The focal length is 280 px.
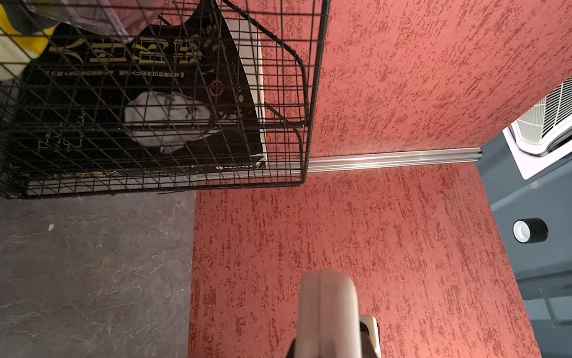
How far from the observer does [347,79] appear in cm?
58.5

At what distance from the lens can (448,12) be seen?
44.8 centimetres

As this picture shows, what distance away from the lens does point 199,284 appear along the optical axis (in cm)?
77.9

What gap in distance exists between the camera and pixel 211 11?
0.882 feet

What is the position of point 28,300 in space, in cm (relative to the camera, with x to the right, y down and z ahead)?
(-22.3, 10.1, 28.4)

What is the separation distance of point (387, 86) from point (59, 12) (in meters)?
0.555

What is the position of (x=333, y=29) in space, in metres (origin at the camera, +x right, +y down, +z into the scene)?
(0.084, -0.236, 0.480)

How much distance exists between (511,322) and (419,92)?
2.224 ft

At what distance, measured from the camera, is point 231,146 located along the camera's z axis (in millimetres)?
280

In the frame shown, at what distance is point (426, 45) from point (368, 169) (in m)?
0.451

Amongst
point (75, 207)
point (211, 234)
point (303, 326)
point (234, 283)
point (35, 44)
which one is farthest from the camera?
point (211, 234)

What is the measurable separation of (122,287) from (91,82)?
0.265m

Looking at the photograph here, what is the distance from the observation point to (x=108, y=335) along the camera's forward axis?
390mm

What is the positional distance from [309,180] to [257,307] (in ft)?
1.233

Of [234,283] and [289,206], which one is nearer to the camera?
[234,283]

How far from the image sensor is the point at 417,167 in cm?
91.4

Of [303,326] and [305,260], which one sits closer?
[303,326]

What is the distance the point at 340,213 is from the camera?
0.852 meters

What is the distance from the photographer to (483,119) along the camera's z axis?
738 mm

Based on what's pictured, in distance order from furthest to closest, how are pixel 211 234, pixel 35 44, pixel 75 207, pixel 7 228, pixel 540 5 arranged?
pixel 211 234 → pixel 540 5 → pixel 75 207 → pixel 7 228 → pixel 35 44

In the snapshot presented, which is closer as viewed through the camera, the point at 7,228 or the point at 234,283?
the point at 7,228

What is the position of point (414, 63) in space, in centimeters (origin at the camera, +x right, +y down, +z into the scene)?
(26.3, -21.9, 54.5)

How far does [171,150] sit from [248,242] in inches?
22.67
